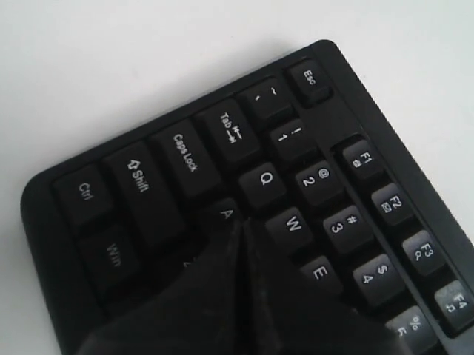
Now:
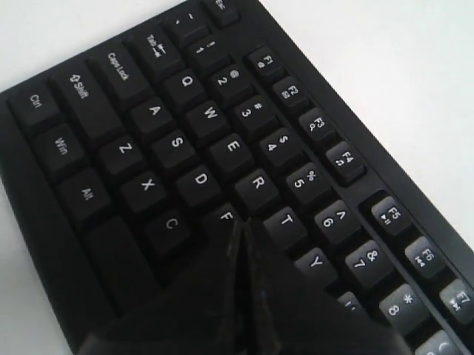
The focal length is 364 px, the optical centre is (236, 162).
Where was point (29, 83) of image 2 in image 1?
[78, 163]
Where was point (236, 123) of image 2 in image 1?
[324, 238]
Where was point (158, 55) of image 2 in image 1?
[232, 140]
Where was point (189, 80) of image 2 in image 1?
[269, 177]
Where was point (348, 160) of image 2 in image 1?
[460, 302]
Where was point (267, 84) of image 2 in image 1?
[363, 190]
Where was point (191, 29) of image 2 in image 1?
[274, 110]
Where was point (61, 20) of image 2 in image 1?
[113, 71]
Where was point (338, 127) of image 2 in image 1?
[447, 254]
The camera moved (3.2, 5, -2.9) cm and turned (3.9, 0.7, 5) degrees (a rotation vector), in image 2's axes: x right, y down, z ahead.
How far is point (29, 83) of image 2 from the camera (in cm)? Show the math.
Same point in image 1: (78, 163)
Lens distortion: small
Corrected for the turn = (78, 163) rotated by (-3.9, -0.7, -5) degrees = (74, 202)
Shift in y = 202 - 83 = 119 px
Pixels from centre = 202 - 162 = 40 px
Depth = (focal length * move down - pixels from centre * move ahead) / shift = (364 * 5 - 40 * (-2.9)) / 119 = (1820 - (-116)) / 119 = 1936 / 119 = 16.3 cm
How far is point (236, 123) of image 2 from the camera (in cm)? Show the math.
Same point in image 1: (324, 238)
Lens distortion: small
Corrected for the turn = (324, 238) rotated by (-3.9, -0.7, -5) degrees = (328, 256)
Shift in y = 256 - 123 = 133 px
Pixels from centre = 256 - 162 = 94 px
Depth = (focal length * move down - pixels from centre * move ahead) / shift = (364 * 5 - 94 * (-2.9)) / 133 = (1820 - (-272.6)) / 133 = 2092.6 / 133 = 15.7 cm
